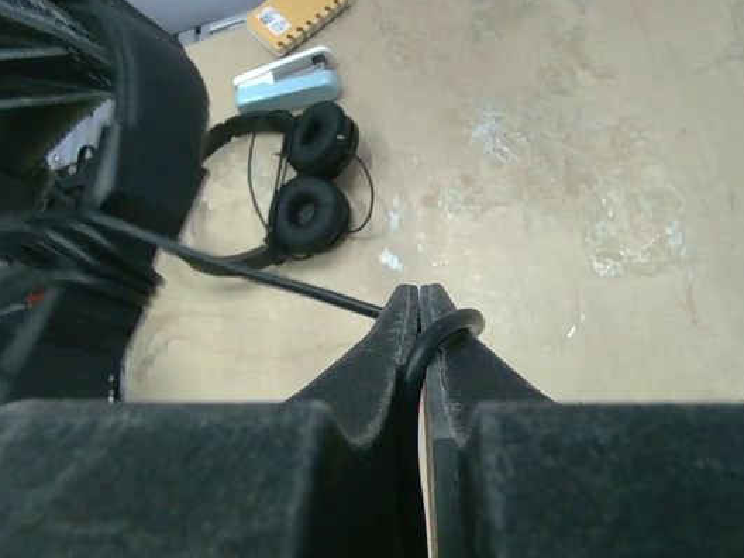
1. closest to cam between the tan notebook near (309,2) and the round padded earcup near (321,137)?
round padded earcup
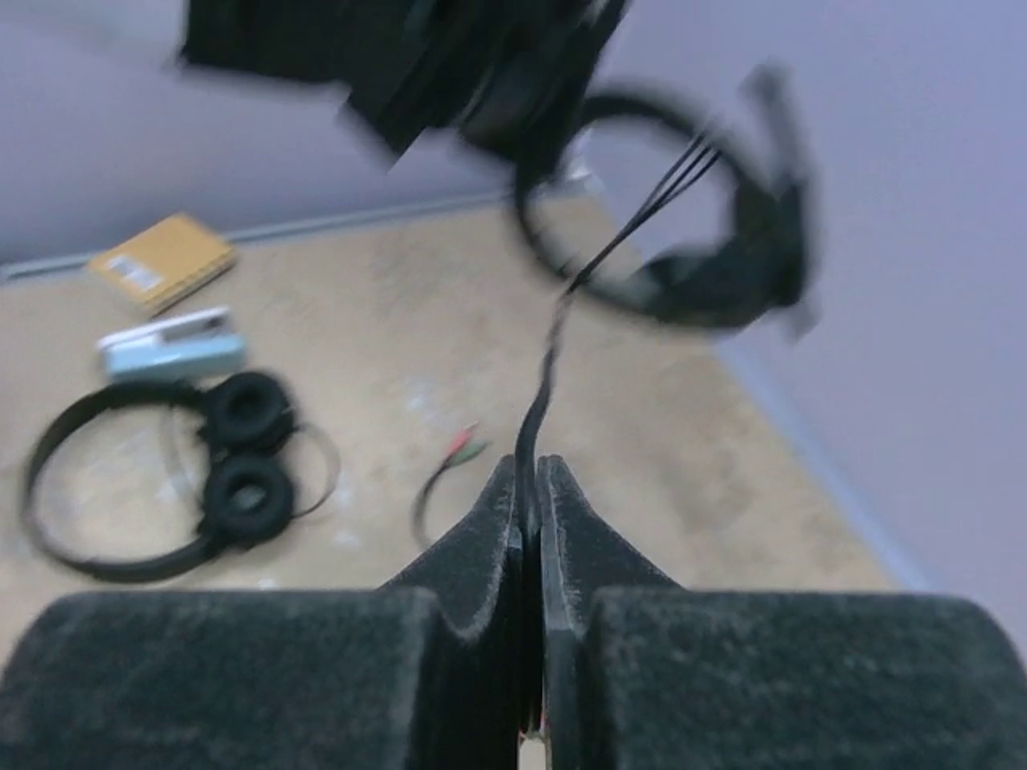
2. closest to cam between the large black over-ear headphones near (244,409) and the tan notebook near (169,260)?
large black over-ear headphones
